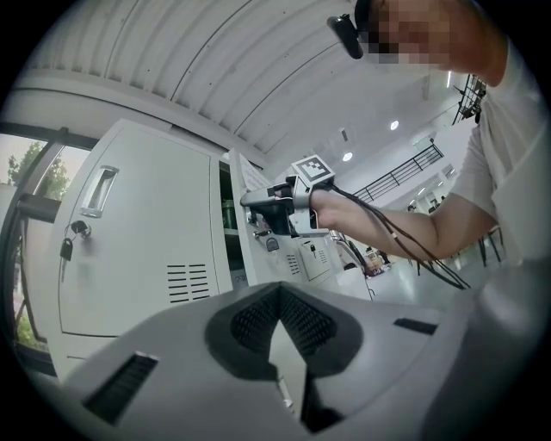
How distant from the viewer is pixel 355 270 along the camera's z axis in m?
0.88

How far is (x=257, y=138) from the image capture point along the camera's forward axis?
55.76 inches

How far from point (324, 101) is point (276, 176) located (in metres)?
1.09

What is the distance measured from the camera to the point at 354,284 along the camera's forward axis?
0.63 meters

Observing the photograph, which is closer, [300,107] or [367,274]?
[300,107]

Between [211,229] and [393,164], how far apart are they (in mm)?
7610

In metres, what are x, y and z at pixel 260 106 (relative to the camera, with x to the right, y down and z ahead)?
(-0.164, -1.131, 1.078)

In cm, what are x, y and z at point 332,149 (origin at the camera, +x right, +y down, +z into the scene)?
(221.7, -270.9, 458.0)

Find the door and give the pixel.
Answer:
[254, 257]

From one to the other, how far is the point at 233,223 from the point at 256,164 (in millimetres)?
1297

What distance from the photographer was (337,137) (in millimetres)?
4068

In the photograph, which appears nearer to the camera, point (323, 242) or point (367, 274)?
point (323, 242)

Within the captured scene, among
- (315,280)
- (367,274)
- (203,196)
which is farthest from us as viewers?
(367,274)

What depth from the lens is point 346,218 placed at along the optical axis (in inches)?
8.86

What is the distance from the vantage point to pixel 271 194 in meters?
0.25

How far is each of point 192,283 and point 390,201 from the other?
284.21 inches

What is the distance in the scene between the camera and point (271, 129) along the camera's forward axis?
135.1cm

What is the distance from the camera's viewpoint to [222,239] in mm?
261
